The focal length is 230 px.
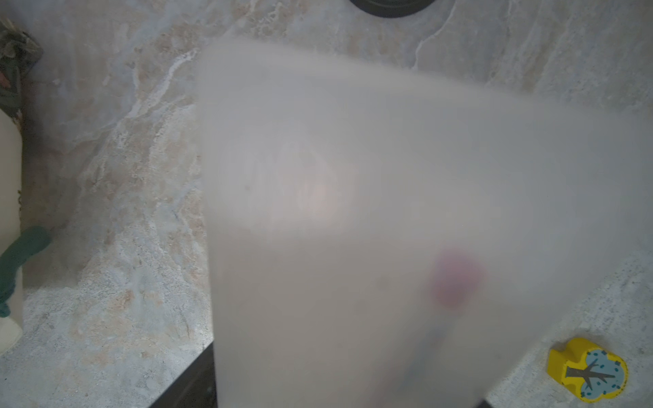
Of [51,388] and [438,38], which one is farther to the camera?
[51,388]

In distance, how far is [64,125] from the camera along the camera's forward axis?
24.1cm

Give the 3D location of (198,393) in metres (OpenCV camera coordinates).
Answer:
(-0.036, 0.050, 0.069)

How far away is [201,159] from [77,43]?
17.3cm

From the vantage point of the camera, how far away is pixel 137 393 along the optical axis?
0.256 meters

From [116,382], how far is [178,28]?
1.186 ft

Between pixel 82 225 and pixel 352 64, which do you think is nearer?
pixel 352 64

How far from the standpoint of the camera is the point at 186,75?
0.755 feet

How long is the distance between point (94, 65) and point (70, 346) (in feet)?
0.943

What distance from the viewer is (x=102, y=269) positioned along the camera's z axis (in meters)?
0.249

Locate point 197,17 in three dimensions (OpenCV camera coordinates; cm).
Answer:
(-11.9, -18.2, 22.6)

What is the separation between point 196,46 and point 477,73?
27.2 cm

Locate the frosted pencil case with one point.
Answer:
(388,211)

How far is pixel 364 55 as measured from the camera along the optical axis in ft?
0.709

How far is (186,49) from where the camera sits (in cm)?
22.9

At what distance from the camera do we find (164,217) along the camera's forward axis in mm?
240

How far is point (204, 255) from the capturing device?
0.787 ft
